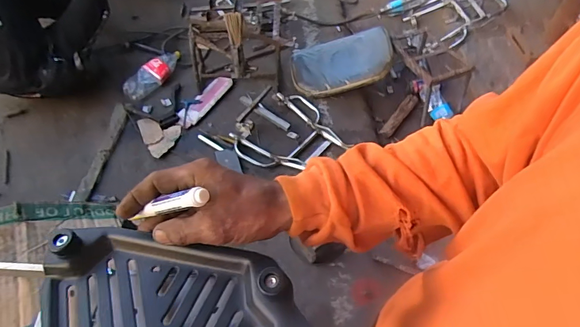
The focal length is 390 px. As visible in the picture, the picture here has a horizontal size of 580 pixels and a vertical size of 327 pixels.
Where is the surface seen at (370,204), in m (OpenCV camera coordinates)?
(0.071, 0.036, 0.341)

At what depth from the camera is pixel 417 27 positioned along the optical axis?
228.9 cm

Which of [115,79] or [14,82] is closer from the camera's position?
[14,82]

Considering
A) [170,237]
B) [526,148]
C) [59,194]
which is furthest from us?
[59,194]

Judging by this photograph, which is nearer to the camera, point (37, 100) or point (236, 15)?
point (236, 15)

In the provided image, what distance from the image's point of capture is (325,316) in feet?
4.170

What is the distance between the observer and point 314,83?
187.7 cm

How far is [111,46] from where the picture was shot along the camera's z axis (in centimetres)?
195.3

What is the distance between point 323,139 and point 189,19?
0.791 metres

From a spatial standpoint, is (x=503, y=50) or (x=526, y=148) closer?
(x=526, y=148)

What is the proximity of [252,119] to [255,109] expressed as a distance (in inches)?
2.16

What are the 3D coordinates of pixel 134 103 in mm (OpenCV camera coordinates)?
(-714, -273, 1773)

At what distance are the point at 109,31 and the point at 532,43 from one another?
6.971 ft

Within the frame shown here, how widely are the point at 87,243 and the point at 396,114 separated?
5.598ft

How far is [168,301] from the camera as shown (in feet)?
1.045

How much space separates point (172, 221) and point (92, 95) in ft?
5.599

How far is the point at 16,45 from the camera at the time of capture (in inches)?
60.44

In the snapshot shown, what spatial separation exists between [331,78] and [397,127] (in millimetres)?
394

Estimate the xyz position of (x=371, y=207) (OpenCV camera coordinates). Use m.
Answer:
(0.073, 0.039, 0.343)

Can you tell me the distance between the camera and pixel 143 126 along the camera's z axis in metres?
1.679

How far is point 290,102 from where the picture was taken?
1.794 m

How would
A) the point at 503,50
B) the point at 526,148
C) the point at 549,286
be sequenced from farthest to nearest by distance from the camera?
the point at 503,50 → the point at 526,148 → the point at 549,286

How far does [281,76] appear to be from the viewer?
6.339 feet
